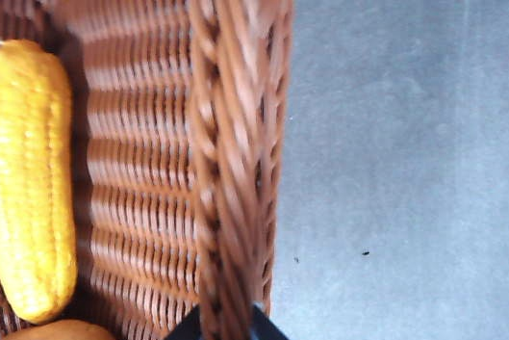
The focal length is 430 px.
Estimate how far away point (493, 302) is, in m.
0.302
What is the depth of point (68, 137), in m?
0.208
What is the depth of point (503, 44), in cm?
29.0
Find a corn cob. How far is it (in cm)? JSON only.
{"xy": [24, 173], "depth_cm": 19.4}
